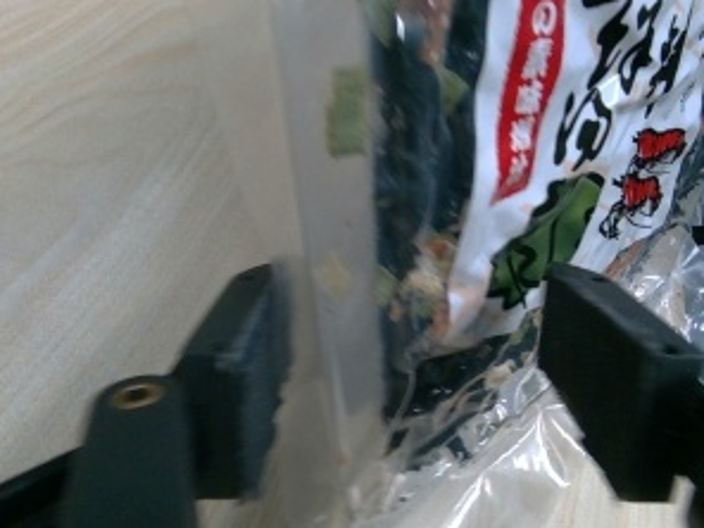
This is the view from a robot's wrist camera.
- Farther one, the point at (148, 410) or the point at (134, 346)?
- Out of the point at (148, 410) and the point at (134, 346), the one further from the camera is the point at (134, 346).
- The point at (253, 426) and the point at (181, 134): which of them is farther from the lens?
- Of the point at (253, 426) and the point at (181, 134), the one sitting further away is the point at (181, 134).
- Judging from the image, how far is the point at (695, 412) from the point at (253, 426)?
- A string stretched from the point at (695, 412) to the point at (253, 426) would measure 61 mm.
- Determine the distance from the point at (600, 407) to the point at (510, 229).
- The straight-line distance between the point at (600, 407) and the point at (510, 229) is 33 mm.
